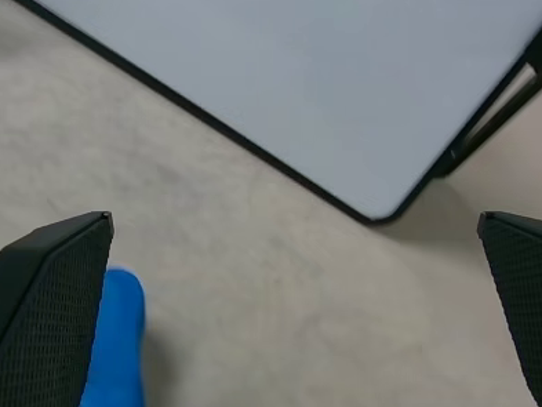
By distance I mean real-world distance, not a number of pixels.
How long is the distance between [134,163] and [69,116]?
36 millimetres

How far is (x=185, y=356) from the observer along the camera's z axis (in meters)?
0.181

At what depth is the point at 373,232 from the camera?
262 millimetres

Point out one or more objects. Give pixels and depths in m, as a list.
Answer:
- eraser [113, 395]: 0.135 m

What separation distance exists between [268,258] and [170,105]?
0.305 ft

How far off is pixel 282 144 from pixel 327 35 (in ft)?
0.181

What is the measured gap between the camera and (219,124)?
256 millimetres

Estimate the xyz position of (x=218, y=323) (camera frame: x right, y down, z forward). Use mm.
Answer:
(-19, 42, 195)

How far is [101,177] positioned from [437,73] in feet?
0.454

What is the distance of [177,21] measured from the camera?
0.236 meters

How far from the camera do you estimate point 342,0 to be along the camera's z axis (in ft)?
0.679

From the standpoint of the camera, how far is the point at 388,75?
21.6cm

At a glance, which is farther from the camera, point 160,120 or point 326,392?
point 160,120

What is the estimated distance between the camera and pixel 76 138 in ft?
0.738

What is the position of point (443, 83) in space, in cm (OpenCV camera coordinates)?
(6.6, -4.6, 21.0)

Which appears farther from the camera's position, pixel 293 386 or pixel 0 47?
pixel 0 47

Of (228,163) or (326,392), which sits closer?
(326,392)

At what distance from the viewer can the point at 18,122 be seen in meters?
0.218
